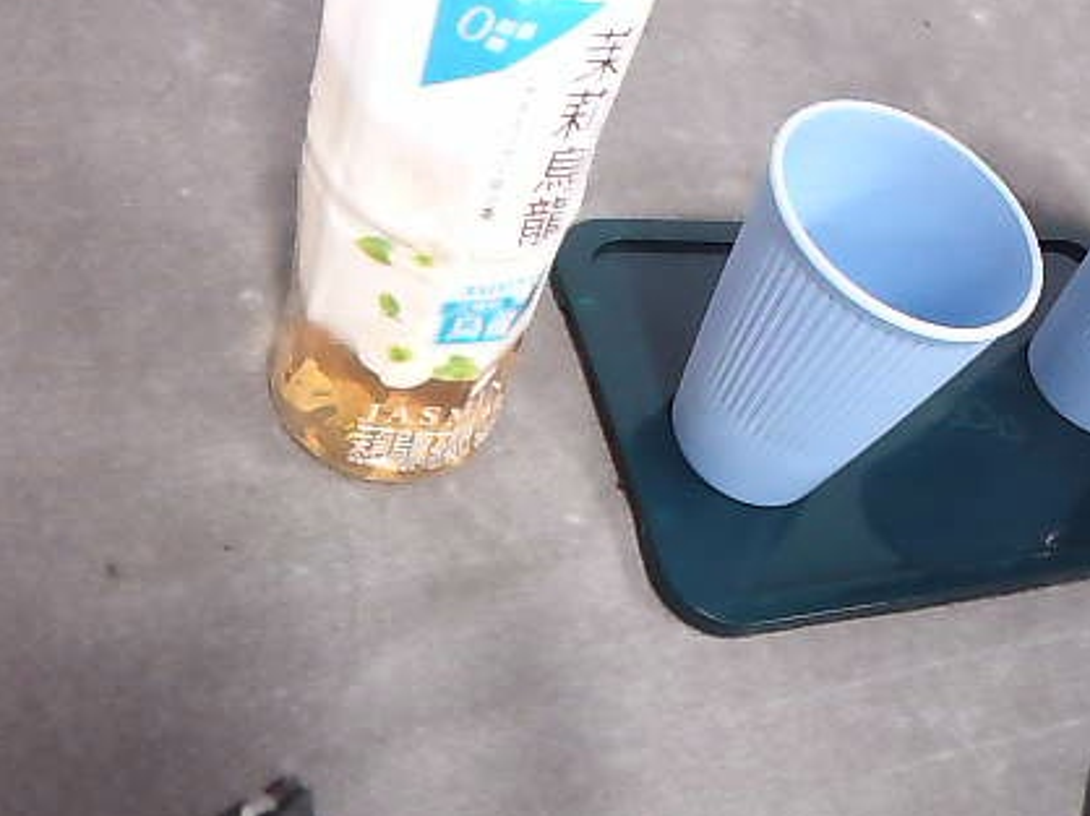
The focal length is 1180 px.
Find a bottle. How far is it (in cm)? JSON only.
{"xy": [483, 11], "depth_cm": 21.8}
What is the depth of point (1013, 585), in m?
0.41
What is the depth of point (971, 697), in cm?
38.7
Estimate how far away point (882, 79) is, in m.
0.55
